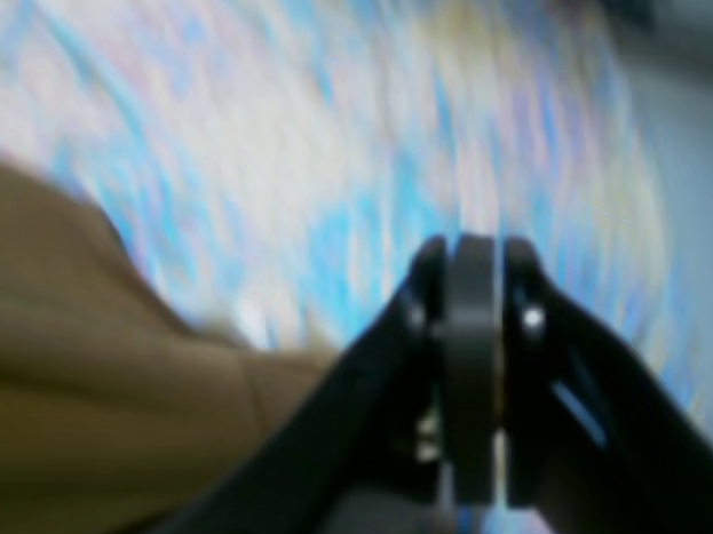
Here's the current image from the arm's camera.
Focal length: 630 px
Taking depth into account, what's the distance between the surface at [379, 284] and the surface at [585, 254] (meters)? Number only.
0.153

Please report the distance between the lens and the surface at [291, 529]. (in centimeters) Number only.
5.9

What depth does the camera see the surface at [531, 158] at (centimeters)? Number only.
44.8

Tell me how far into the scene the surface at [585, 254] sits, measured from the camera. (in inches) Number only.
16.3

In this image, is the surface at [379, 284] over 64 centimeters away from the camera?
No.

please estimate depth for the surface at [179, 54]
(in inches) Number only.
16.4

